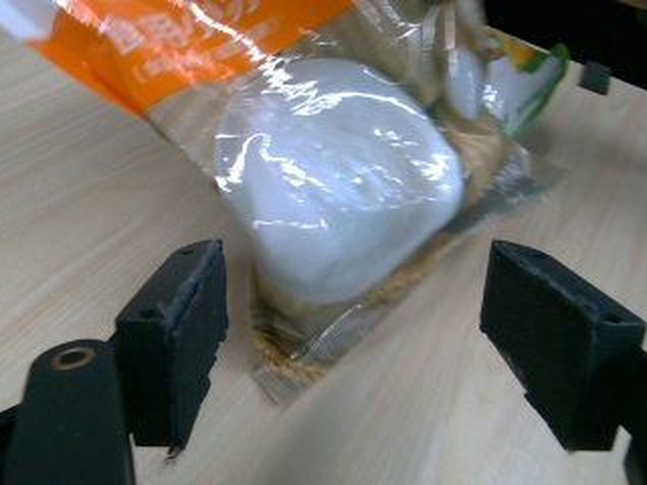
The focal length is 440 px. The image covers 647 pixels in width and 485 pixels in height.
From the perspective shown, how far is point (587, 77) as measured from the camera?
0.337 metres

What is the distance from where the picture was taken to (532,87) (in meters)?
0.233

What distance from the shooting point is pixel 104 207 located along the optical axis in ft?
0.641

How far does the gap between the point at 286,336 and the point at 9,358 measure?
0.096 m

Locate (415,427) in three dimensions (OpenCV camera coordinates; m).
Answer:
(0.032, 0.065, 0.155)

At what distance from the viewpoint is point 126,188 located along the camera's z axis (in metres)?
0.204

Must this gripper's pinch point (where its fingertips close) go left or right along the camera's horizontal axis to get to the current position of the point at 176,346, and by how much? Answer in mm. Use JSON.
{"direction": "left", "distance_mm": 31}

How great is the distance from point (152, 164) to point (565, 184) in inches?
8.90

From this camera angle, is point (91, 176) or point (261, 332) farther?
point (91, 176)

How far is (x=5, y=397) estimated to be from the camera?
5.54 inches

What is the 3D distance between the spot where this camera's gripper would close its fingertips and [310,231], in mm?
18

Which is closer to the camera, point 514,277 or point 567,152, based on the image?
point 514,277

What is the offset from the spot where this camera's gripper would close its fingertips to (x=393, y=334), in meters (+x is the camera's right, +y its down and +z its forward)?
(0.020, 0.029, 0.063)

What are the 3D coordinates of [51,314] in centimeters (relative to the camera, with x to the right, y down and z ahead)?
(-10.1, 2.7, 16.1)

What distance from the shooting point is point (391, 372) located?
6.54 inches

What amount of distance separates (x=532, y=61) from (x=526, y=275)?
0.199 meters

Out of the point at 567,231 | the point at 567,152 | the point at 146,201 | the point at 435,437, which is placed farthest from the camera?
the point at 567,152

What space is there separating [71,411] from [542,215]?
23.6cm

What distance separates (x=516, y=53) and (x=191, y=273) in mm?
233

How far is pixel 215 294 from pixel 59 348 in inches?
1.20

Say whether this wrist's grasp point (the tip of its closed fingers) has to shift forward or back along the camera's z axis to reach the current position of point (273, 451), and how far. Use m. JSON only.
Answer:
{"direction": "forward", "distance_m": 0.029}

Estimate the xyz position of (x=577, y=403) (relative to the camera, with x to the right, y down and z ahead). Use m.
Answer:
(0.042, 0.027, 0.073)

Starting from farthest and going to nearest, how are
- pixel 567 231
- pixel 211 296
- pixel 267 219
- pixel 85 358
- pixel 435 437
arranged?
pixel 567 231 > pixel 435 437 > pixel 267 219 > pixel 211 296 > pixel 85 358

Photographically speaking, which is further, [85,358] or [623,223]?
[623,223]

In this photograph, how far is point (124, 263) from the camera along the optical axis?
0.586 feet

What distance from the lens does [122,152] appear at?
218 millimetres

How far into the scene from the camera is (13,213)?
0.610 feet
